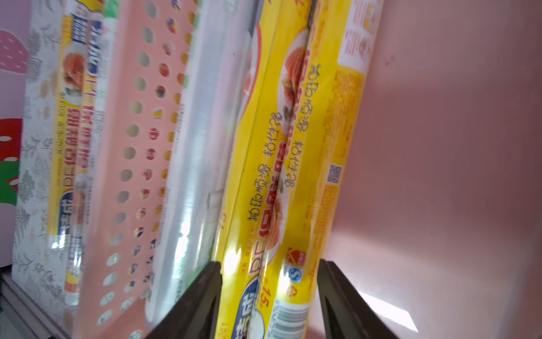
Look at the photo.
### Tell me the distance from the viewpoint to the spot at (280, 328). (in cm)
11.8

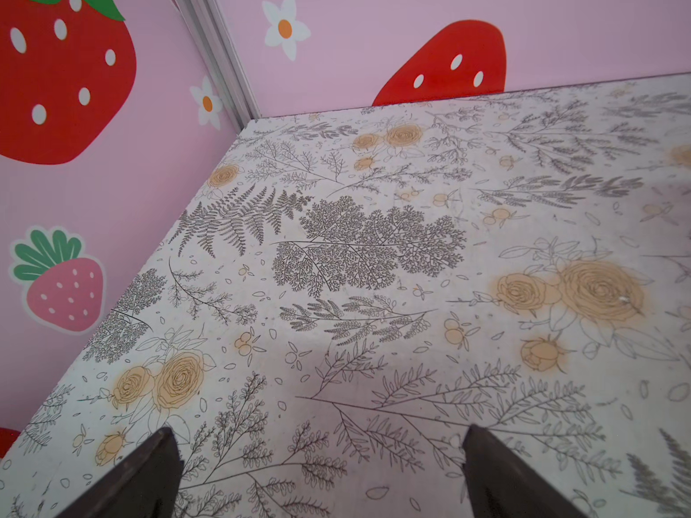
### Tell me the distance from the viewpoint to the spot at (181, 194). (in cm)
35.2

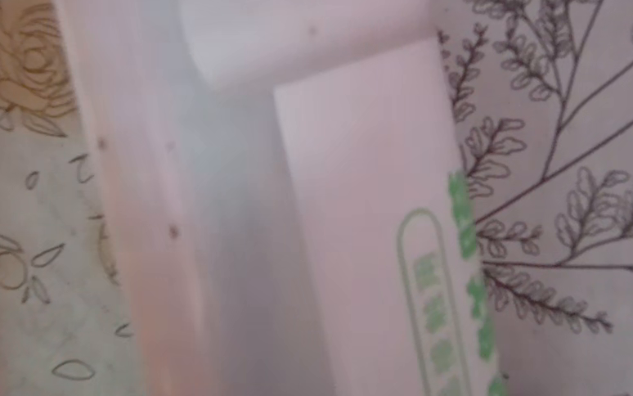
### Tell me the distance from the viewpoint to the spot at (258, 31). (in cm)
6.5

